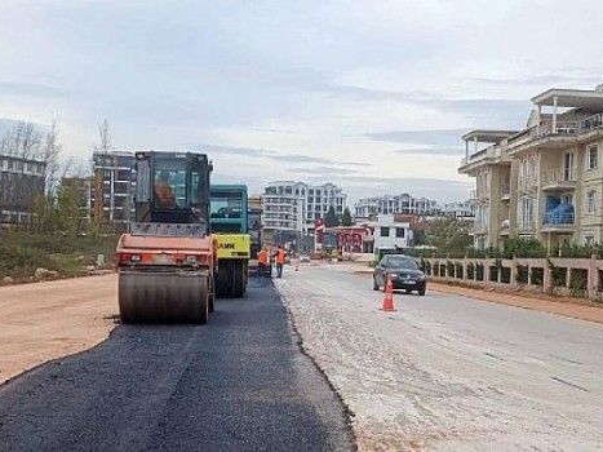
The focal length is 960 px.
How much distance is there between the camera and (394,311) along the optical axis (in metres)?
24.8

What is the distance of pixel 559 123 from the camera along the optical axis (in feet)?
222

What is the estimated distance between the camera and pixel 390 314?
2379 centimetres

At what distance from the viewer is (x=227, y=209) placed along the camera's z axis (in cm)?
3032

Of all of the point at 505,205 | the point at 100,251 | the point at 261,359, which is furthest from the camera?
the point at 505,205

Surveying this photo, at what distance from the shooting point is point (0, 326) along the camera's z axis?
18.8m

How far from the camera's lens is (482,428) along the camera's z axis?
911 centimetres

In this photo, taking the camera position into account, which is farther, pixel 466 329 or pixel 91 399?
pixel 466 329

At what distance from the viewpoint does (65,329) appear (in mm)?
18040

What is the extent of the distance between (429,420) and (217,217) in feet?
68.1

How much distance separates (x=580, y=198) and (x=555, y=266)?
20.7 m

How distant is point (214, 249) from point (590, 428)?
40.8 ft

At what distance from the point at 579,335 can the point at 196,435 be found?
14949 millimetres

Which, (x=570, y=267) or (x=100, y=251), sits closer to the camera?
(x=570, y=267)

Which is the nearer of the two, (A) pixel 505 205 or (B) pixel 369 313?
(B) pixel 369 313

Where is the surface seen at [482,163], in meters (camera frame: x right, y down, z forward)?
(14.84, -5.15, 79.60)

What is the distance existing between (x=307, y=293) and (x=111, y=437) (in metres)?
25.2

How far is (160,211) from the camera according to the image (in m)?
20.3

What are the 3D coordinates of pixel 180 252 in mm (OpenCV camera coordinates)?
(-2291, 500, 18026)

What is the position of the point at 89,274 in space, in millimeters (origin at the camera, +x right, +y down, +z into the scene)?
(-10645, 2436, 47830)

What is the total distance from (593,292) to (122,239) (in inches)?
966

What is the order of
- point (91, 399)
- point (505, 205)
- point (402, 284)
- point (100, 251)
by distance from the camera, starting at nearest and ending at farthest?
1. point (91, 399)
2. point (402, 284)
3. point (100, 251)
4. point (505, 205)

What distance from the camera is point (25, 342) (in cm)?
1556
